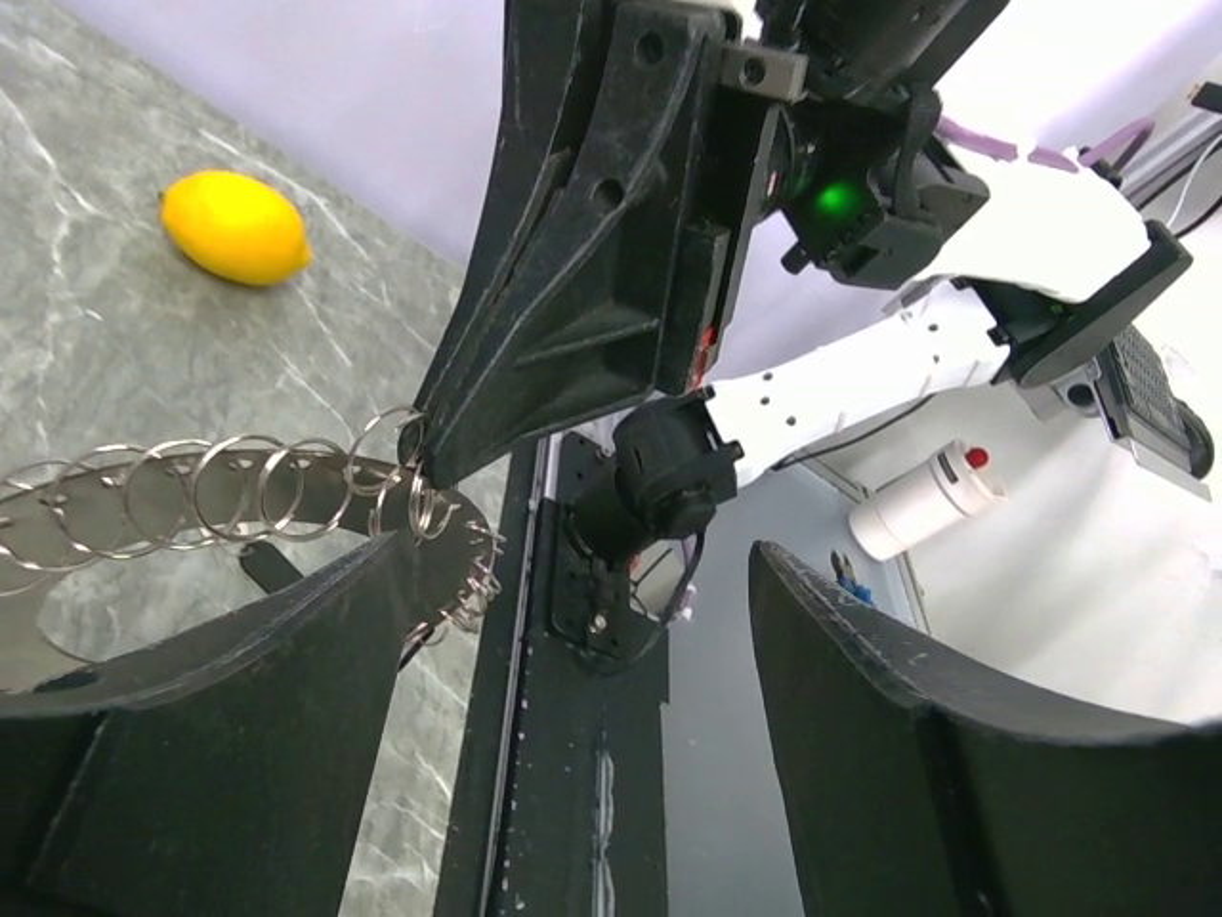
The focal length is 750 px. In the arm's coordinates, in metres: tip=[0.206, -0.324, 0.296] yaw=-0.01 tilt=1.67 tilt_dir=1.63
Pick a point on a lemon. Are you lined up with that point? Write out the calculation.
Lemon: pixel (231, 220)
Going straight down, the gripper lands at: (186, 894)
Error right in the picture ≈ -0.129 m (measured in the arm's xy plane; from this camera angle, the point appears right of the landing spot)
Error up in the picture ≈ 0.348 m
Picture right, in the arm's axes = (cos(yaw), sin(yaw)) = (cos(-0.01), sin(-0.01)) = (1.000, -0.010)
Picture up, in the arm's axes = (-sin(yaw), cos(yaw)) = (0.010, 1.000)
Move = error right × picture right + error up × picture up = -0.129 × (1.000, -0.010) + 0.348 × (0.010, 1.000) = (-0.126, 0.349) m
Target = tip + move = (0.206, -0.324) + (-0.126, 0.349) = (0.080, 0.025) m
Distance to move = √((-0.126)² + 0.349²) = 0.371 m
Lined up (within 0.02 m)? 0.371 ≥ 0.02, so no
